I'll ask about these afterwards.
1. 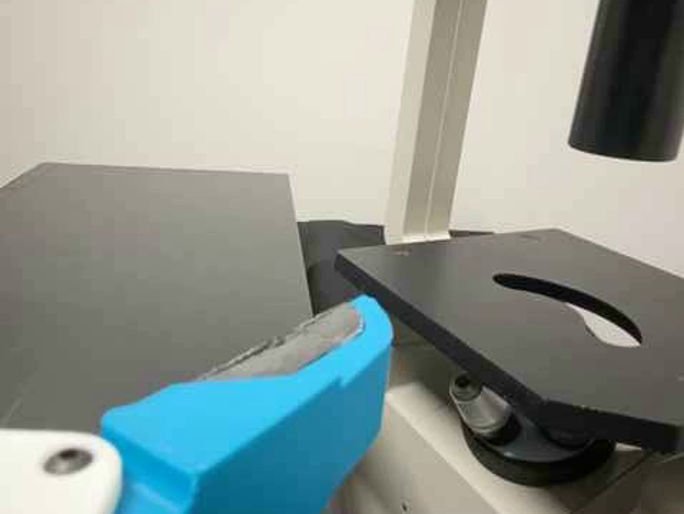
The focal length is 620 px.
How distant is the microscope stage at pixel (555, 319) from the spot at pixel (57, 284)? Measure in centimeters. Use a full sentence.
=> The spot at pixel (57, 284) and the microscope stage at pixel (555, 319) are 27.4 cm apart.
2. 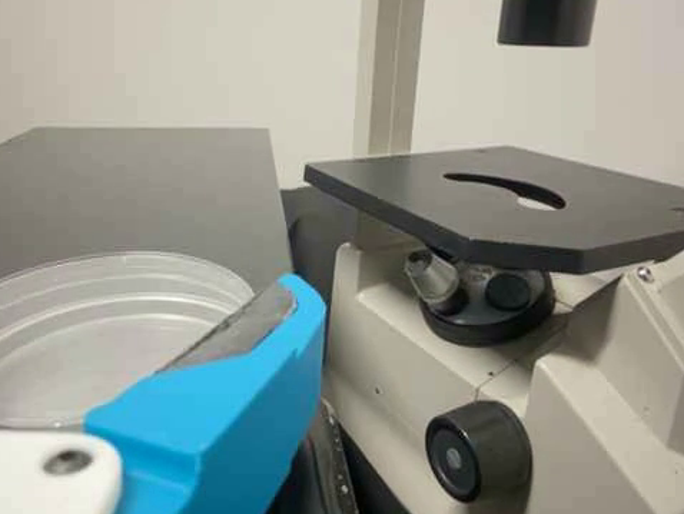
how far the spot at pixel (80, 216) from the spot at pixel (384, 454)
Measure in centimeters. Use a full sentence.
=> distance from the spot at pixel (80, 216) to the spot at pixel (384, 454) is roughly 25.1 cm
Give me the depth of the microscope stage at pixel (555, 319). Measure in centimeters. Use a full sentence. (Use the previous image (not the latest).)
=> The image puts the microscope stage at pixel (555, 319) at a depth of 30.9 cm.
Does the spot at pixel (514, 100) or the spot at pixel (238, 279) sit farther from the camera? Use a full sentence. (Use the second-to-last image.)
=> Between the spot at pixel (238, 279) and the spot at pixel (514, 100), the one that lies farther from the camera is the spot at pixel (514, 100).
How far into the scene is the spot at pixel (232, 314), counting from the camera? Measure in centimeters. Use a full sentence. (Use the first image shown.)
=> Looking through the camera, the spot at pixel (232, 314) is about 34.2 cm away.
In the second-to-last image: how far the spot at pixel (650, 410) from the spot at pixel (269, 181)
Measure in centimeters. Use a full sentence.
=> A straight line from the spot at pixel (650, 410) to the spot at pixel (269, 181) would be 45.5 cm long.
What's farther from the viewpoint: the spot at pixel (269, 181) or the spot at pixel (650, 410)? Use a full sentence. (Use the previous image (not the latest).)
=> For the spot at pixel (269, 181) versus the spot at pixel (650, 410), the deeper object is the spot at pixel (269, 181).
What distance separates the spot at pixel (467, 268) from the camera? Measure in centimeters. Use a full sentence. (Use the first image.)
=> The spot at pixel (467, 268) appears at a camera distance of 36.7 cm.
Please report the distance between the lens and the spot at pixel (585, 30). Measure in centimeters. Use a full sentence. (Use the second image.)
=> Relative to the camera, the spot at pixel (585, 30) sits at a depth of 32.3 cm.
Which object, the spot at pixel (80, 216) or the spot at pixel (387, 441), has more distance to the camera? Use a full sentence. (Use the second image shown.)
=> Of the spot at pixel (80, 216) and the spot at pixel (387, 441), the one with the larger depth is the spot at pixel (387, 441).
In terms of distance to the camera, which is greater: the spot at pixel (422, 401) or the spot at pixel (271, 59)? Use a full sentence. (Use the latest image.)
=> As for the spot at pixel (422, 401) and the spot at pixel (271, 59), the farther away is the spot at pixel (271, 59).
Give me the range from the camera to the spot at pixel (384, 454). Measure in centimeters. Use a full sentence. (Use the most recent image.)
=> Relative to the camera, the spot at pixel (384, 454) sits at a depth of 42.9 cm.
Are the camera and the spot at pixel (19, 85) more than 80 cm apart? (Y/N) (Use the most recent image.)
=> Y
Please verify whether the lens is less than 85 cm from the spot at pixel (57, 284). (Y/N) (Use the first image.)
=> Y
